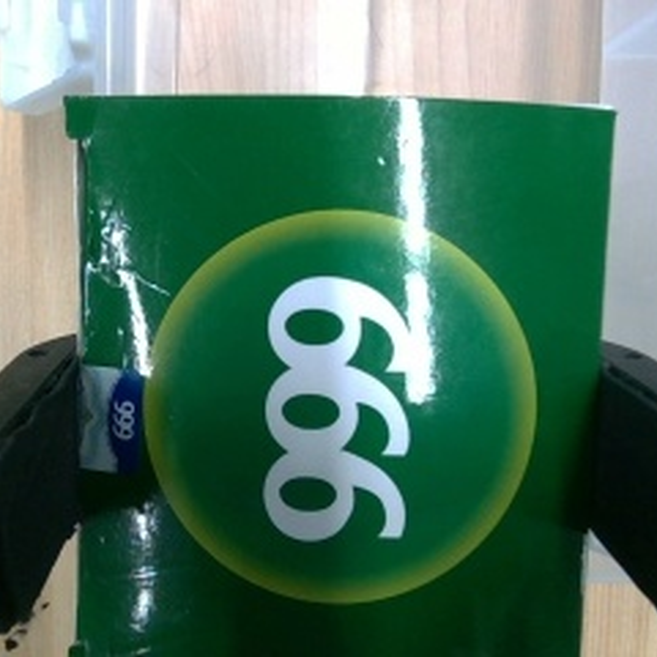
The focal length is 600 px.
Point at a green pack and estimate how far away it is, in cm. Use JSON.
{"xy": [346, 245], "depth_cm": 7.9}
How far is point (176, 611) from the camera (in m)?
0.086
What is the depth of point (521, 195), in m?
0.079
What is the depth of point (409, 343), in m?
0.080
